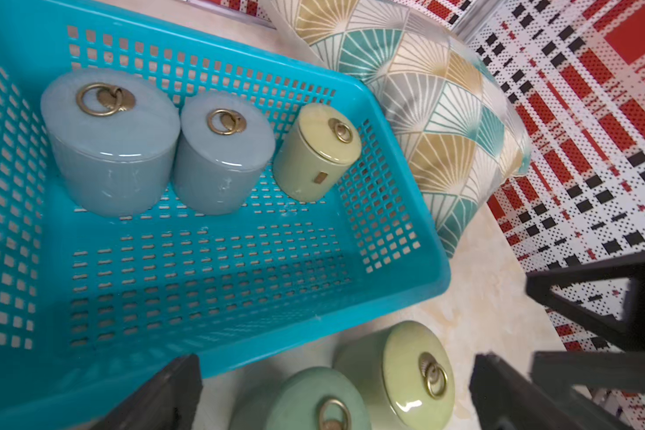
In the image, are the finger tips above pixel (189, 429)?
yes

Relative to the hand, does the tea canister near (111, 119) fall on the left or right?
left

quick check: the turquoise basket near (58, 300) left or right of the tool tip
left

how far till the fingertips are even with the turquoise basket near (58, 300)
roughly 10.1 cm

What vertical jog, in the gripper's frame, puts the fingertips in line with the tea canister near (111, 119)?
up by 4.5 cm

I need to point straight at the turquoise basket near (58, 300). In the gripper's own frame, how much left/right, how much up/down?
left by 20.1 cm / down by 6.9 cm

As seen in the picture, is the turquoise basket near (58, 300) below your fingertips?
no

